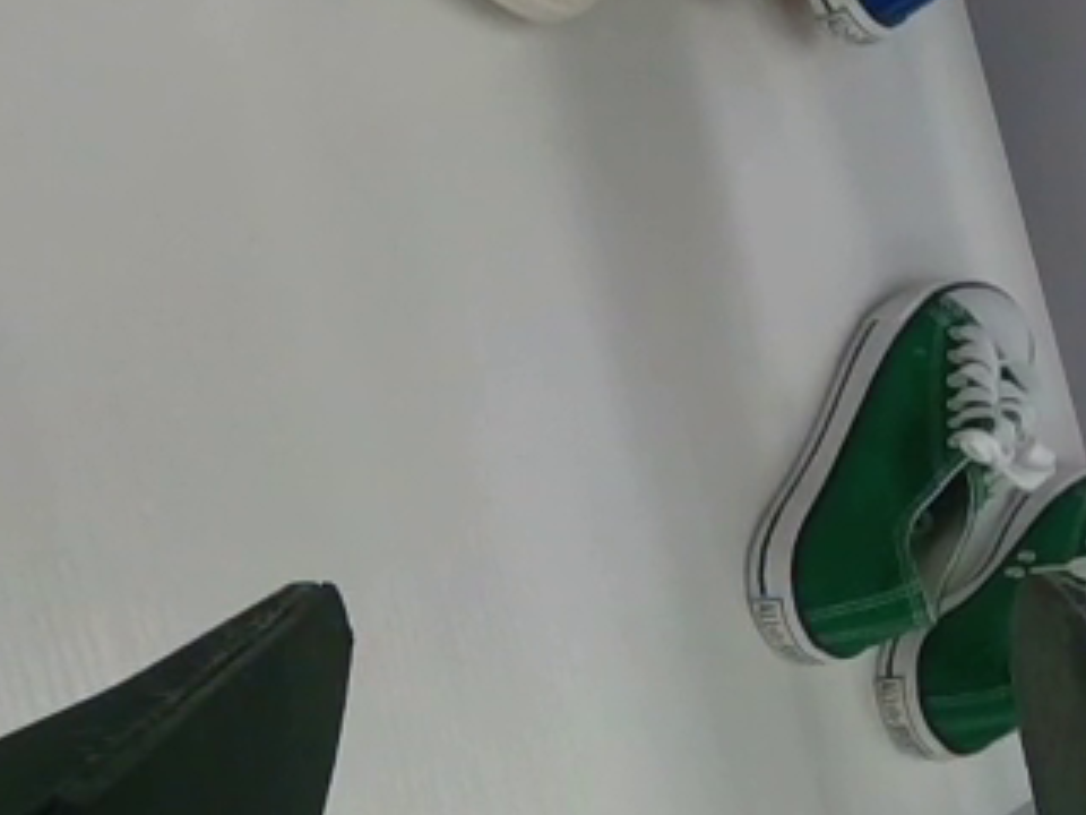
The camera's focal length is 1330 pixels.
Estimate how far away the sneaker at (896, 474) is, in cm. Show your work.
True size ≈ 9.3 cm
Edges: (813, 433), (998, 525)
Apparent size = √((998 - 813)² + (525 - 433)²) = 207 px
Distance from the camera = focal length × true size / apparent size = 1330 × 9.3 / 207 = 59.8 cm
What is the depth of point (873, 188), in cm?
70.1
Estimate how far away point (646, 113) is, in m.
0.58
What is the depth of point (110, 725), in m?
0.10
